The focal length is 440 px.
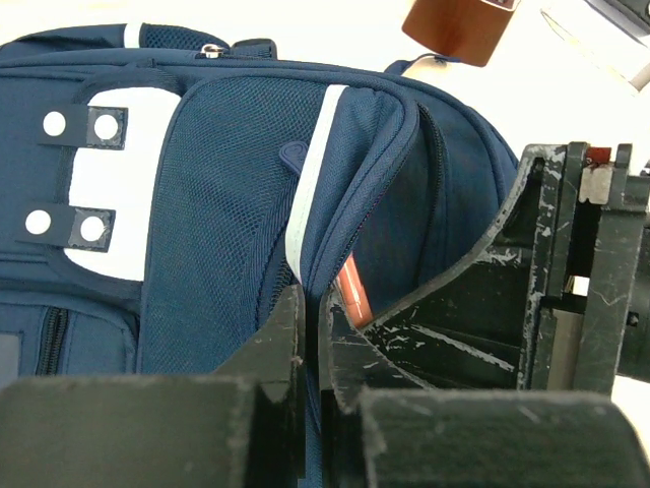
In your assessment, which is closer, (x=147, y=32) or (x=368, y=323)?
(x=368, y=323)

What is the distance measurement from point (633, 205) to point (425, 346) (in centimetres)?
9.3

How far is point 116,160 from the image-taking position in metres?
0.241

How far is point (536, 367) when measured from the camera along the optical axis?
0.142 metres

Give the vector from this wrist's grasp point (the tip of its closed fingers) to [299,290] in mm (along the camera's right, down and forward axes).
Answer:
(-4, -5, -12)

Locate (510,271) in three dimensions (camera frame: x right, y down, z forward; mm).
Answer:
(66, 10, 158)

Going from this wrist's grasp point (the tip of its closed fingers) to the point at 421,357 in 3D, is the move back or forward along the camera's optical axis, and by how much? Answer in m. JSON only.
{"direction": "forward", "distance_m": 0.035}

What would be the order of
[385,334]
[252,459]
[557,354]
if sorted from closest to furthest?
[252,459]
[557,354]
[385,334]

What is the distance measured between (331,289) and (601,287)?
0.077m

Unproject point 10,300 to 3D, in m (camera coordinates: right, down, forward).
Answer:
(-0.167, 0.030, 0.227)

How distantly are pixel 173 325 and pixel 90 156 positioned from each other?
0.378ft

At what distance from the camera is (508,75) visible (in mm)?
437

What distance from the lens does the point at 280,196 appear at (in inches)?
7.85

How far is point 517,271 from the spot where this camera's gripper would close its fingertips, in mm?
73

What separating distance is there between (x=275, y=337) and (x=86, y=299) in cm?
17.6

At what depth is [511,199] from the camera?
0.485 ft

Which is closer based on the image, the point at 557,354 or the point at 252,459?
the point at 252,459

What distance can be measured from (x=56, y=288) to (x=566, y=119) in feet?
1.492

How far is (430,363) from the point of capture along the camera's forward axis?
18.2 centimetres

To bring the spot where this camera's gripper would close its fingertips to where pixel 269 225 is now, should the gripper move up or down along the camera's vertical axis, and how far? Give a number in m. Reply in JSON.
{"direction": "up", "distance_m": 0.028}

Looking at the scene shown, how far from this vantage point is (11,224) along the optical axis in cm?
23.5

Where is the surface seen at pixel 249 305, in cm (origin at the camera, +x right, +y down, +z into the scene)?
(-3.4, 2.8, 19.8)

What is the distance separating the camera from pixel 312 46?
1.374ft

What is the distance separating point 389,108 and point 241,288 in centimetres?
10.2

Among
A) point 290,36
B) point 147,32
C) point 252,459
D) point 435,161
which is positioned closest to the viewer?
point 252,459

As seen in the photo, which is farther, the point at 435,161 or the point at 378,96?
the point at 435,161

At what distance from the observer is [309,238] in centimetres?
15.4
